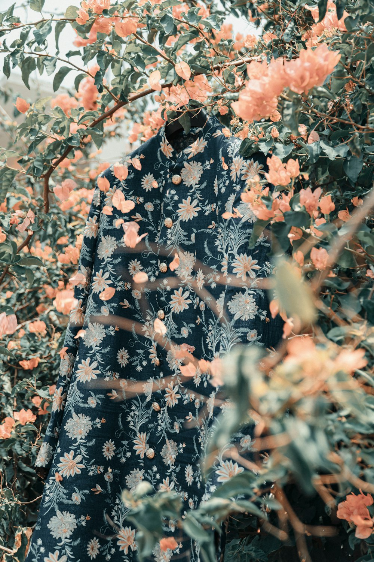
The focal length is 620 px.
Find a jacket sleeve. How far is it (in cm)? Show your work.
Pixel: (72, 334)
Edge pixels: (43, 477), (97, 185)
Apparent span = √((97 − 43)² + (477 − 185)²) = 297 px
Physical span ≈ 60.3 cm
Depth = focal length × physical span / apparent span = 620 × 60.3 / 297 = 125.9 cm
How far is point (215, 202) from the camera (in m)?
1.20
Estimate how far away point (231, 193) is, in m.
1.12
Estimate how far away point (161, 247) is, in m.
1.26
